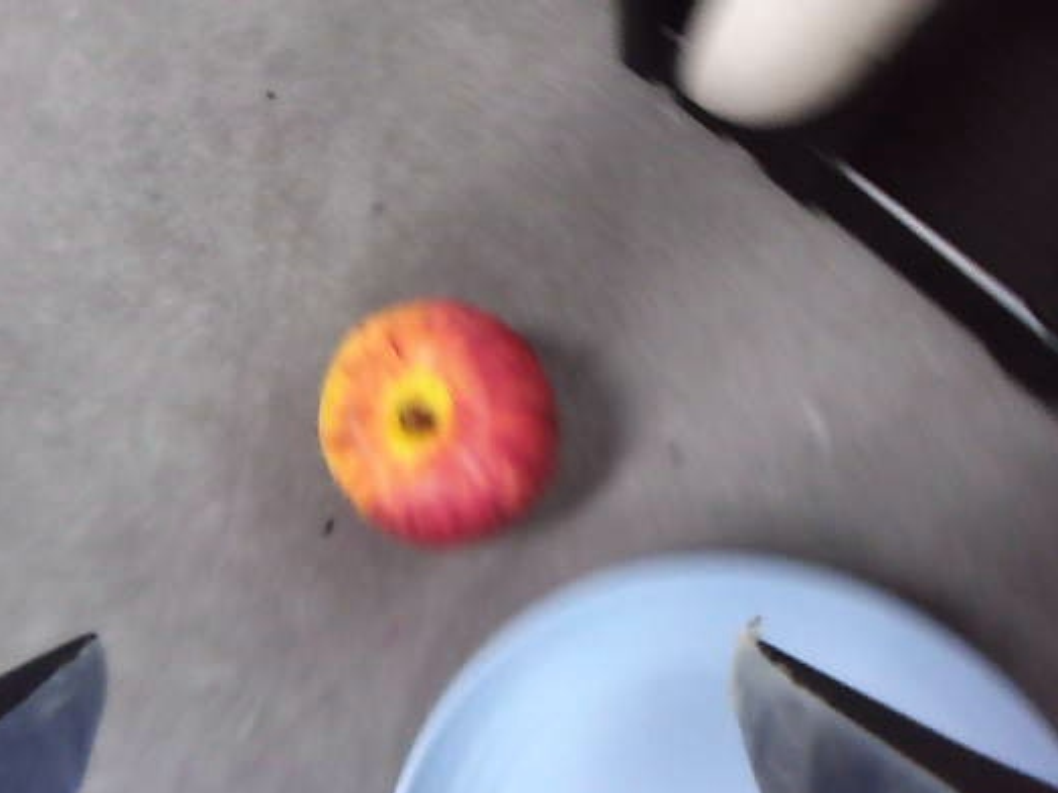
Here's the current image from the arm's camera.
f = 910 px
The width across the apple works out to 6.9 cm.
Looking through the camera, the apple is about 25.3 cm away.
